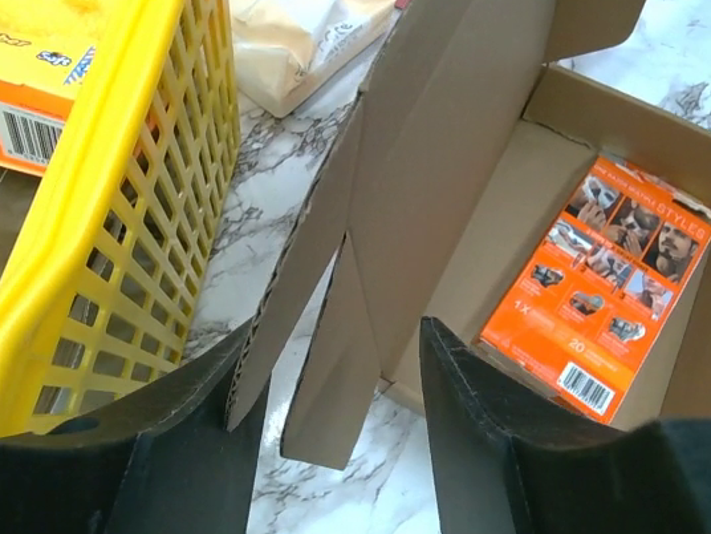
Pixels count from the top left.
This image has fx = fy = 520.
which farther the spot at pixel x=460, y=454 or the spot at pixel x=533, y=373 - the spot at pixel x=533, y=373
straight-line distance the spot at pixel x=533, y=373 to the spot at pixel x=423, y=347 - 22.8 cm
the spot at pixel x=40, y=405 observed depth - 16.1 cm
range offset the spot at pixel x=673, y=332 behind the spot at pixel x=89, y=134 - 23.1 cm
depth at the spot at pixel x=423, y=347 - 13.6 cm
